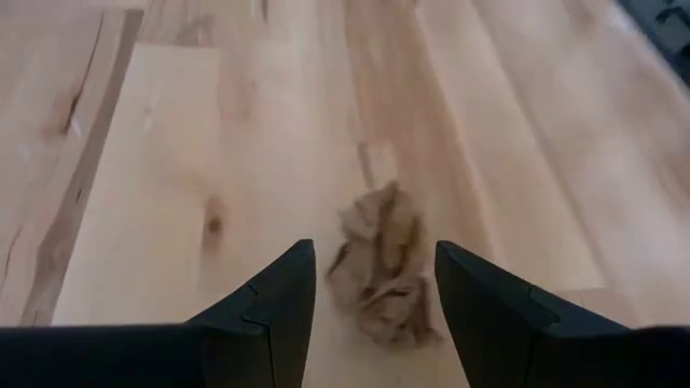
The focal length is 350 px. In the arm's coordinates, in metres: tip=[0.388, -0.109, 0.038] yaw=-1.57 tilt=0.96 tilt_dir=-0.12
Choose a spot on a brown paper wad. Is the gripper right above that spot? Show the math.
Brown paper wad: at (380, 277)
Spot straight below the gripper: (364, 284)
Gap right in the picture ≈ 0.004 m
Gap up in the picture ≈ 0.001 m
Picture right, in the arm's axes = (cos(yaw), sin(yaw)) = (cos(-1.57), sin(-1.57)) = (0.001, -1.000)
Picture up, in the arm's axes = (-sin(yaw), cos(yaw)) = (1.000, 0.001)
Move = gap right · picture right + gap up · picture up = 0.004 · (0.001, -1.000) + 0.001 · (1.000, 0.001) = (0.001, -0.004) m
Target = tip + move = (0.388, -0.109) + (0.001, -0.004) = (0.389, -0.113) m
Distance to move = √(0.001² + (-0.004)²) = 0.004 m
Lined up (within 0.02 m)? 0.004 < 0.02, so yes
